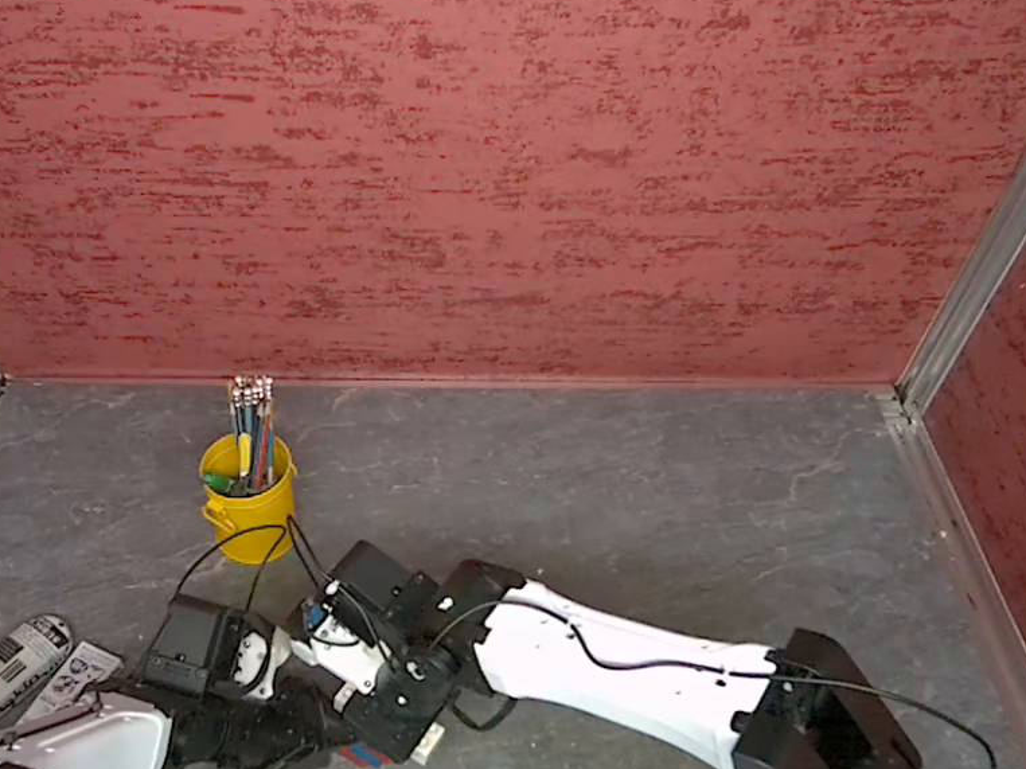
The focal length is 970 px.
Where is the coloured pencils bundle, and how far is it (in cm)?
(254, 417), 97.5 cm
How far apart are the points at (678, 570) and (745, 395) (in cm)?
29.0
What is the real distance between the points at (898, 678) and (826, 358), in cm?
43.4
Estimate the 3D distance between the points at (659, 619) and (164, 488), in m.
0.577
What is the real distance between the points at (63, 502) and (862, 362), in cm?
100.0
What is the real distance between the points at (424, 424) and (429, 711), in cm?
51.0
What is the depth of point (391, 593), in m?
0.704
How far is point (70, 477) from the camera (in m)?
1.142
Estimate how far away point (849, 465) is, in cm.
116.8
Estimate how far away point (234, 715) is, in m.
0.792
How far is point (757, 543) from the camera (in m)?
1.097
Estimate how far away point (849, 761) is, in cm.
53.5
